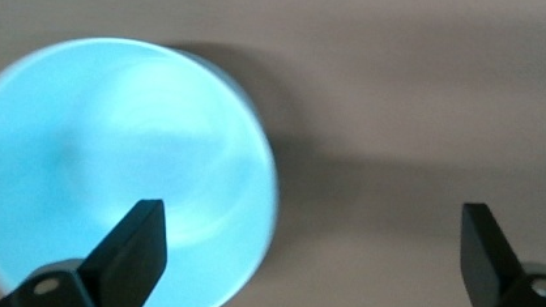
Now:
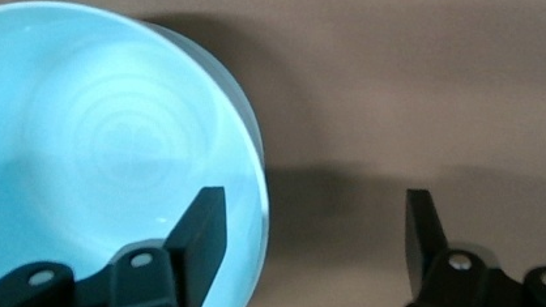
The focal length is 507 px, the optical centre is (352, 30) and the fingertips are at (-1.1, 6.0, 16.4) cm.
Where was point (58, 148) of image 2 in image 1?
[97, 142]
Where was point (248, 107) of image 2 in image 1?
[264, 114]
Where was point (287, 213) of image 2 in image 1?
[296, 190]
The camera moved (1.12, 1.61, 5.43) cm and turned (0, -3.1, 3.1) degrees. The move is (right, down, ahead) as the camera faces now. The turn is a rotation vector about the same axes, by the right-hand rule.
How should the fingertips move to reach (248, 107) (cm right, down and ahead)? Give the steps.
Same point in image 1: (264, 114)
Lens distortion: small
Corrected for the turn = (264, 114) rotated by (0, 3.1, -3.1) degrees = (297, 117)
Shift in x = 297 − 248 = 49 px
Pixels from centre = 297 − 352 = -55 px
Depth = (focal length × move right − pixels from centre × move ahead) / shift = (507 × 1.12 − (-55) × 5.43) / 49 = (567.84 − (-298.65)) / 49 = 866.49 / 49 = 17.7 cm
Right of the camera = (x − centre x) × depth / focal length = (248 − 352) × 17.7 / 507 = -3.6 cm
Down from the camera = (y − centre y) × depth / focal length = (107 − 30) × 17.7 / 507 = 2.7 cm
Offset = (right, down, depth) − fingertips = (-3.6, 2.7, 17.7) − (-1.1, 6.0, 16.4) = (-2.5, -3.3, 1.3) cm
Is that point where the fingertips would close? no
